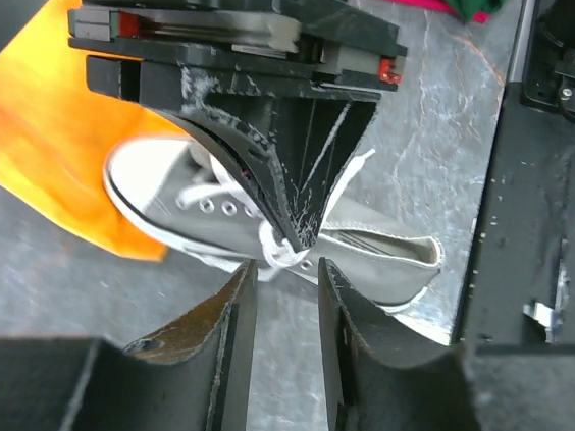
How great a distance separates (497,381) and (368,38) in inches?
4.59

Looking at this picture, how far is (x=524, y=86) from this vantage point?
1.212 feet

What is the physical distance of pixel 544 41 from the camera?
389 mm

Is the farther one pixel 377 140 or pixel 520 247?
pixel 377 140

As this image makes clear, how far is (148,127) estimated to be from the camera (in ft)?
1.104

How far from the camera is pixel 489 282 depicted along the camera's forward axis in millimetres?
299

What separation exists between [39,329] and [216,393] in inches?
10.91

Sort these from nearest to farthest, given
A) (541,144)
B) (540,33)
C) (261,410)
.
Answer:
(261,410) → (541,144) → (540,33)

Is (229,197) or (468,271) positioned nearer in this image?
(229,197)

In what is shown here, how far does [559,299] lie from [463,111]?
0.180 metres

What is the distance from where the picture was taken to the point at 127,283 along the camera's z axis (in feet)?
0.991

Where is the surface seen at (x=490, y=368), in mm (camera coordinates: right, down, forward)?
(17, 13, 33)

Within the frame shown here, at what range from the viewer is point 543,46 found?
1.270 feet

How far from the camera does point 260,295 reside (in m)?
0.298

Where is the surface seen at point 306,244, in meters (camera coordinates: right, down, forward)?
(0.009, 0.014, 0.192)

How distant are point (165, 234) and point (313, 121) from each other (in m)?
0.177

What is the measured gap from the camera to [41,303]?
296 mm

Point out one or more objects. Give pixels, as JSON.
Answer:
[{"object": "white lace", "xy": [283, 247]}]
